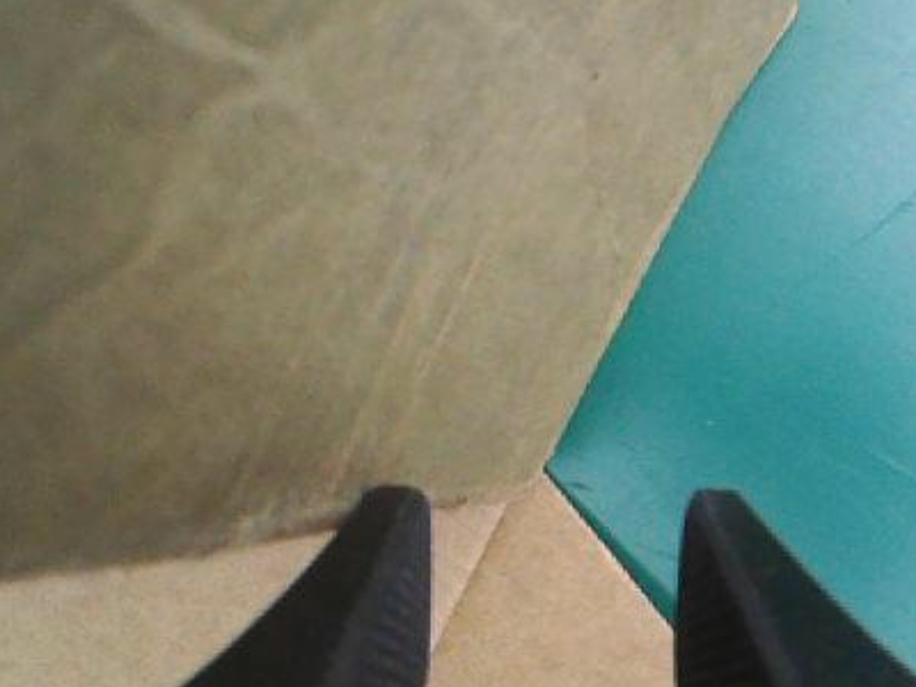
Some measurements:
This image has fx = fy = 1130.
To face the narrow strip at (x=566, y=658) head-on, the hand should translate 4 mm to the right and 76 mm down.
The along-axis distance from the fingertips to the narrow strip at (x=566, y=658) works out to 77 mm.
